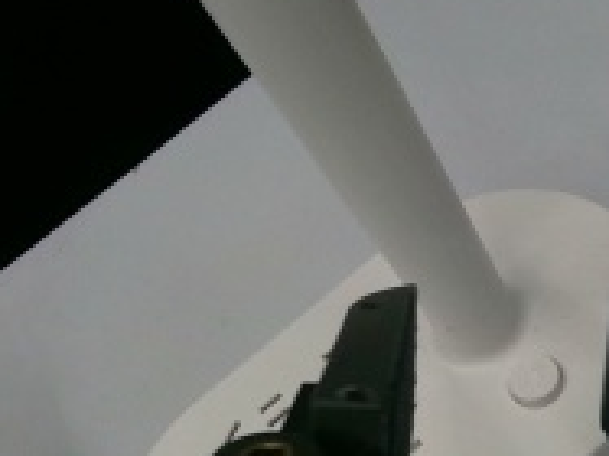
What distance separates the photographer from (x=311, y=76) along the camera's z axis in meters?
0.125

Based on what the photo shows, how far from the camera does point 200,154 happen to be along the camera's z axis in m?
0.382

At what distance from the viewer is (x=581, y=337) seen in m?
0.172

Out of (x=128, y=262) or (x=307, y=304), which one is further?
(x=128, y=262)

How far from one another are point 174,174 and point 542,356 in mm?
251

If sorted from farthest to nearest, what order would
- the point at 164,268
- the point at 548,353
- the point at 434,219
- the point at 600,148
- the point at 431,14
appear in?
the point at 431,14
the point at 164,268
the point at 600,148
the point at 548,353
the point at 434,219

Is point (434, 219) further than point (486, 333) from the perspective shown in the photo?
No

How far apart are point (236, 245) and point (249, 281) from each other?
0.025 metres

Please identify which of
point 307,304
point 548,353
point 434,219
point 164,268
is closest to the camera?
point 434,219

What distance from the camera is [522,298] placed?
18.9 cm

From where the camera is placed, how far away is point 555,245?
0.639 ft

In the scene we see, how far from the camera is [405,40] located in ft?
1.174

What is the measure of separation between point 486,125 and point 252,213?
0.365 ft

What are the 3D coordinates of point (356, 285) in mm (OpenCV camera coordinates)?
(17, 18, 226)

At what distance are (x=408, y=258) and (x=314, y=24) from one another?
6.0cm

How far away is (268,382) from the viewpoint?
218 mm

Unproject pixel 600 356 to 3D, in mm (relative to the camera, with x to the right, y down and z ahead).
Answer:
(74, 32, 166)

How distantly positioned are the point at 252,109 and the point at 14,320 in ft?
0.509

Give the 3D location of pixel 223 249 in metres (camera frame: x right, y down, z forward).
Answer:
(-0.034, 0.010, 0.324)

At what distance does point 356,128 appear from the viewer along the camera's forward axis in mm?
133

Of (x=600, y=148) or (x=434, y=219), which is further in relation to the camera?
(x=600, y=148)

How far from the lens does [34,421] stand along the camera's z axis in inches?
12.31

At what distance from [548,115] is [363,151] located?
0.541ft
